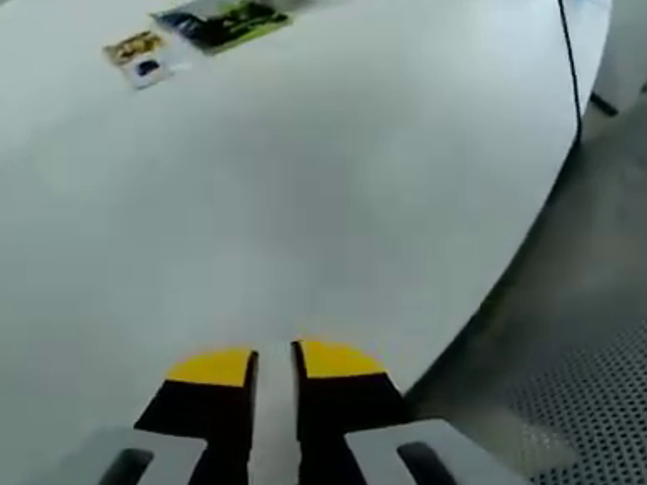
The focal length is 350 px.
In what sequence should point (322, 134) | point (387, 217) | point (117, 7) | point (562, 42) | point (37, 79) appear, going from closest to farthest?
point (387, 217)
point (322, 134)
point (37, 79)
point (117, 7)
point (562, 42)

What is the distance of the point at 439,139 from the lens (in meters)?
0.252

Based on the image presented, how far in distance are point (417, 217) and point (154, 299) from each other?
159 mm

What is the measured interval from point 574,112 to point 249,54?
14.01 inches

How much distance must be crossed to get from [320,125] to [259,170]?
0.062 metres

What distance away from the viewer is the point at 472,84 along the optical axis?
0.301 meters

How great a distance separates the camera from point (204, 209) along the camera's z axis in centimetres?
20.4

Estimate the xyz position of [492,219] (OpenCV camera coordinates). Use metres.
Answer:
(0.113, -0.011, 0.216)

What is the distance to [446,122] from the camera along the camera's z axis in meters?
0.264

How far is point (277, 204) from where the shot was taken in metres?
0.210

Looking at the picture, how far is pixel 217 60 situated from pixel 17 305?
27.2cm

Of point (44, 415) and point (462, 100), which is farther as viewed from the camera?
point (462, 100)

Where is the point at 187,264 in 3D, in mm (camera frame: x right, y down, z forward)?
(-74, 13, 184)

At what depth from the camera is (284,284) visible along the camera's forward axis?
184 millimetres

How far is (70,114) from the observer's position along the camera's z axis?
0.794 feet

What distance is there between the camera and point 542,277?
0.649 ft

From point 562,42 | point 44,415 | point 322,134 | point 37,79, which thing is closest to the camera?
point 44,415

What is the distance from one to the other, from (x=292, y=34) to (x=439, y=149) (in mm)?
207

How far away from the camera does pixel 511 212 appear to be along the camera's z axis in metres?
0.221

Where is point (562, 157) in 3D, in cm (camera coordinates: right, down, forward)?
(21.6, -6.3, 25.6)

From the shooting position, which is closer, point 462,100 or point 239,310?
point 239,310

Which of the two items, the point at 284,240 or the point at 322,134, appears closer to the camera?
the point at 284,240

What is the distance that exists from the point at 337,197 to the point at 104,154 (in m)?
0.174
